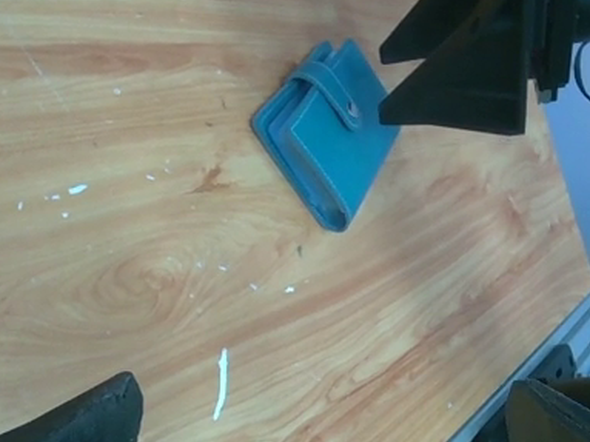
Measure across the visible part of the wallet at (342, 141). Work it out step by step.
True span ≈ 7.7 cm
Opposite edges: (293, 73), (372, 181)
Span in the image = √((372 - 293)² + (181 - 73)²) = 134 px
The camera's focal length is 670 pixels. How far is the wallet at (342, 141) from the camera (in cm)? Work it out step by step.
Depth = focal length · true span / span in the image = 670 · 7.7 / 134 = 38.5 cm
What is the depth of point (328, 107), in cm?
37.8
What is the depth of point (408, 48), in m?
0.404
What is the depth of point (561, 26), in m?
0.322
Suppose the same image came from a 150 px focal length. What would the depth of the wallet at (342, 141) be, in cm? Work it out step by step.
Depth = focal length · true span / span in the image = 150 · 7.7 / 134 = 8.6 cm
